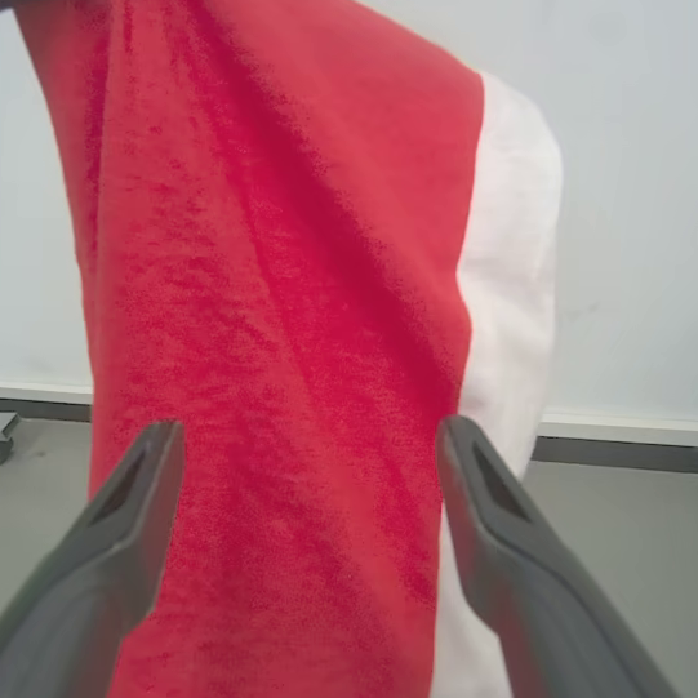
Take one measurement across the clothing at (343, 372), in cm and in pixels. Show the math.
Physical size ≈ 12.0 cm
Edge pixels: (92, 372), (547, 372)
Apparent size = 547 - 92 = 455 px
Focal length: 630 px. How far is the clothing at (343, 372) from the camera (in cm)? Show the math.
Distance = focal length × physical size / apparent size = 630 × 12.0 / 455 = 16.6 cm
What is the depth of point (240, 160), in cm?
15.0
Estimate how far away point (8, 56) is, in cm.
62.2
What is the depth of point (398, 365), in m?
0.160
